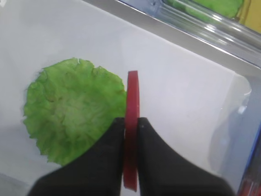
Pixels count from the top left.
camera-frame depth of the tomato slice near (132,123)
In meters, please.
0.109 meters.
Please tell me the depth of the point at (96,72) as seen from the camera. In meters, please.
0.228 meters.
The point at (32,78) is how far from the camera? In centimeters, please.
23.9 centimeters.
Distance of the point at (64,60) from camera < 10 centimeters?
No.
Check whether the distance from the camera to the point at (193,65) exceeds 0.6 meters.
No.
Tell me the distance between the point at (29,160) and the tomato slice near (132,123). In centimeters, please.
18.1 centimeters.
